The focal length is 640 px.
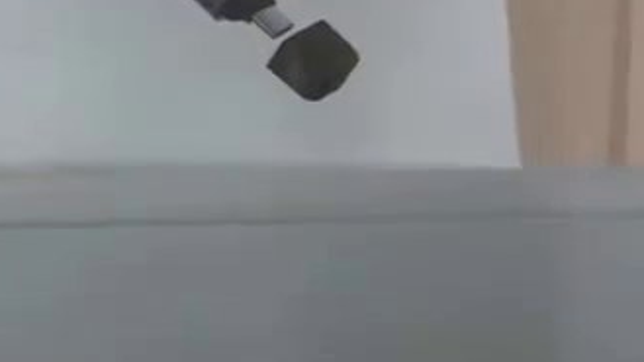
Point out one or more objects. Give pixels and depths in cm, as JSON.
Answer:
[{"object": "upright box", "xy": [210, 312], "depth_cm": 4.8}]

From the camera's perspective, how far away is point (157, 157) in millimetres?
116

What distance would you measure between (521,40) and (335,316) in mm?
103

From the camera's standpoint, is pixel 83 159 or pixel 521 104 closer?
pixel 83 159

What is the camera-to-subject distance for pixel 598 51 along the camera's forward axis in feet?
0.460

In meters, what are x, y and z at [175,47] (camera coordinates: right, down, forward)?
(-0.028, -0.026, 0.121)

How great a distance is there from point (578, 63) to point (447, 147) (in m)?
0.035

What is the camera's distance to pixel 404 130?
126 millimetres

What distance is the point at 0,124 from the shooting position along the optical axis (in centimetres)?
11.3

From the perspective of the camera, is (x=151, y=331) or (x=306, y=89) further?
(x=306, y=89)

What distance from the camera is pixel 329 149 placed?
122 mm

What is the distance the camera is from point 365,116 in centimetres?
12.5

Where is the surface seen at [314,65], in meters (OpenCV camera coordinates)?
(-0.002, -0.022, 0.125)

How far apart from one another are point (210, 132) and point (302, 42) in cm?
2.5

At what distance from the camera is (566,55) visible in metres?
0.139

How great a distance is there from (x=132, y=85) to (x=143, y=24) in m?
0.012

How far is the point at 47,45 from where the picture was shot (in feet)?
0.384

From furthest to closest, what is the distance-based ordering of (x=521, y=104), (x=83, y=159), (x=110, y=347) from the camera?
(x=521, y=104), (x=83, y=159), (x=110, y=347)
